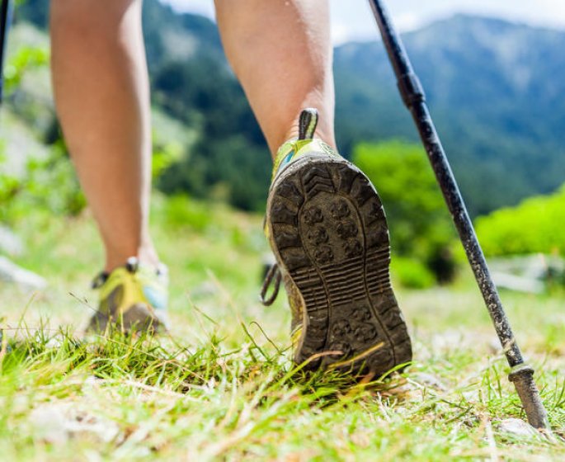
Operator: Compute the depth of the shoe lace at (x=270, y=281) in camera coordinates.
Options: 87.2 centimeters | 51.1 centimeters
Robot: 87.2 centimeters
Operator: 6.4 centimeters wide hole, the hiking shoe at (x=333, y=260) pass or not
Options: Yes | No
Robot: No
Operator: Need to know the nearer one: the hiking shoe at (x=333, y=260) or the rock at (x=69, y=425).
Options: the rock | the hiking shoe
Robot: the rock
